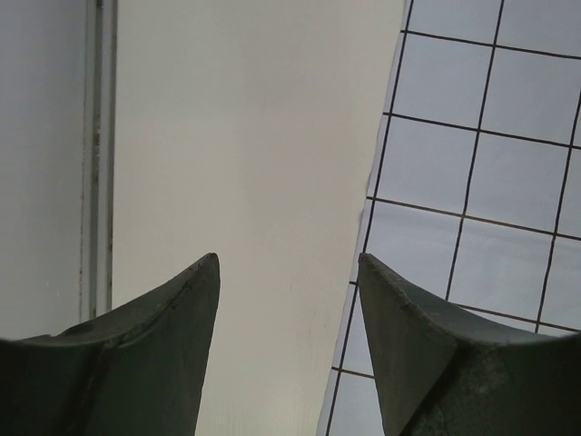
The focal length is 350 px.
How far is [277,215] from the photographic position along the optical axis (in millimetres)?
341

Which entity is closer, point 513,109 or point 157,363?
point 157,363

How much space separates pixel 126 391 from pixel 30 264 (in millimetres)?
349

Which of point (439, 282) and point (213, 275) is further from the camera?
point (439, 282)

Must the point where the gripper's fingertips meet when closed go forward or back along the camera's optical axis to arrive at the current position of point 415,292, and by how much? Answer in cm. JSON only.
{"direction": "back", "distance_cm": 5.0}

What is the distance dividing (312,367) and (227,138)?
0.23m

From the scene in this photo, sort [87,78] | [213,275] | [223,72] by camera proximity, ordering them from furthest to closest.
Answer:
1. [87,78]
2. [223,72]
3. [213,275]

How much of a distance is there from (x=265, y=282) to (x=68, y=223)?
0.764 feet

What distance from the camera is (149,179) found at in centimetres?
35.2

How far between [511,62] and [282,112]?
0.22 meters

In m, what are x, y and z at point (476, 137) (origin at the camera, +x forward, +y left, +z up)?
(0.328, -0.171, 0.076)

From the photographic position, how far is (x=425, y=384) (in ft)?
0.25

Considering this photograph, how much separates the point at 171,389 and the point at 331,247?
255mm

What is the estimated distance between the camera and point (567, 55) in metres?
0.32

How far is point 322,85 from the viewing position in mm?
342

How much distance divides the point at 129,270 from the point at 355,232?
0.742 ft

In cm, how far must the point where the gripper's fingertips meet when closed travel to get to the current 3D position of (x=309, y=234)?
18.9

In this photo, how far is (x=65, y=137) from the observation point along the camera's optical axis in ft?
1.24

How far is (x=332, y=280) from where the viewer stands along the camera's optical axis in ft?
1.10

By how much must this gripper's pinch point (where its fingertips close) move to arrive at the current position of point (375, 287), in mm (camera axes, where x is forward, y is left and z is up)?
(-29, -30, -5)

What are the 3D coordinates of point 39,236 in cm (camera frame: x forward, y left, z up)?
(34.7, 25.2, -1.8)

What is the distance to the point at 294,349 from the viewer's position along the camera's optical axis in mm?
335

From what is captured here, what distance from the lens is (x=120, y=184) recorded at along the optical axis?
355 millimetres

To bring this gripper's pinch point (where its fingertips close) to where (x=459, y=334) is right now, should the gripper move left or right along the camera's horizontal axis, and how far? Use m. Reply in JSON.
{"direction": "right", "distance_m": 0.034}

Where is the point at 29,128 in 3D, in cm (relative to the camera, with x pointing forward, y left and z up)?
(33.2, 25.1, 8.6)

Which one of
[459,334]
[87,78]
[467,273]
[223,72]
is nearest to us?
[459,334]

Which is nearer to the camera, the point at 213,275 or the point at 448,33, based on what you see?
the point at 213,275
